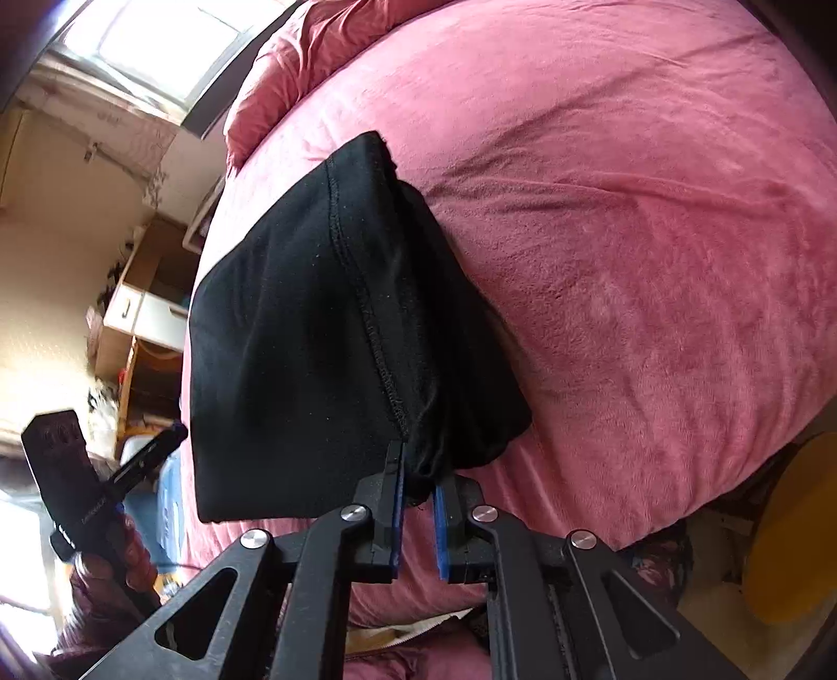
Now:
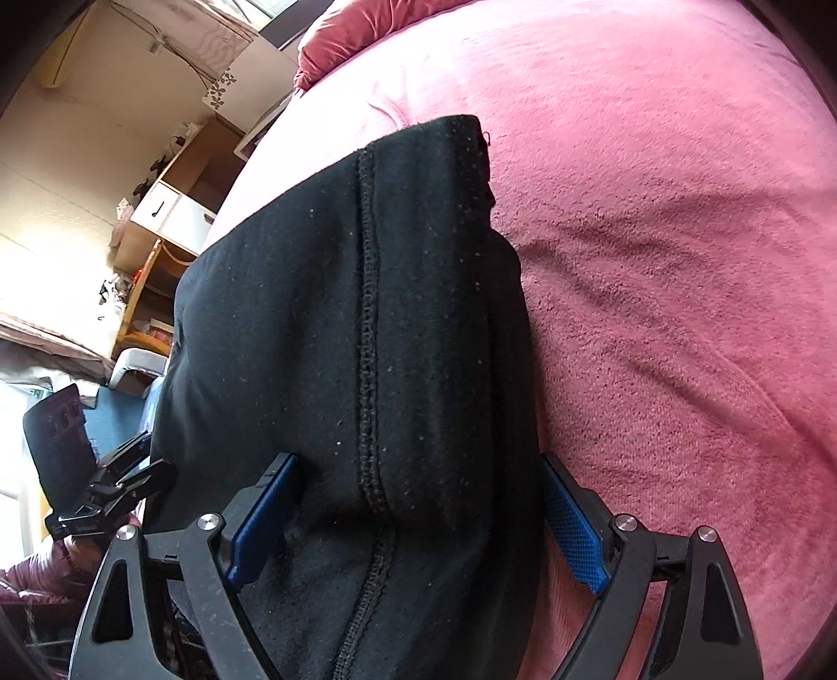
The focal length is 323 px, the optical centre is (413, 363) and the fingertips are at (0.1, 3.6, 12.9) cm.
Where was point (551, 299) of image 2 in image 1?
[451, 207]
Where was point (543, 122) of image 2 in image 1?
[425, 129]
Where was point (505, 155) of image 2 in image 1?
[408, 154]
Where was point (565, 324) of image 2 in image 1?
[462, 213]
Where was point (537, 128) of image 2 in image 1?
[422, 134]
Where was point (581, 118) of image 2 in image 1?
[447, 118]
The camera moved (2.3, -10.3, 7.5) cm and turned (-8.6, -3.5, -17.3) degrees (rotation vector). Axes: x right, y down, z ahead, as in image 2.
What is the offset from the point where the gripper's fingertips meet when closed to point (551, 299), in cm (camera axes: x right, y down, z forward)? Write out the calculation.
In image 1: (451, 207)
Lens distortion: too large to triangulate
Estimated depth ≈ 11.6 cm
Right of the camera ≈ 5.4 cm
Down from the camera ≈ -2.5 cm
Offset = (right, down, depth) − fingertips = (5.4, -2.5, 11.6) − (0.1, 3.6, 12.9) = (5.3, -6.1, -1.3) cm
If I closed now, would that point be between the fingertips? no
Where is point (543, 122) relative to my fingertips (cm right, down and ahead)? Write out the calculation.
In image 1: (425, 129)
Lens distortion: too large to triangulate
Estimated depth ≈ 12.7 cm
Right of the camera ≈ 7.0 cm
Down from the camera ≈ -13.0 cm
Offset = (right, down, depth) − fingertips = (7.0, -13.0, 12.7) − (0.1, 3.6, 12.9) = (6.9, -16.6, -0.2) cm
If I closed now, would that point be between the fingertips? no
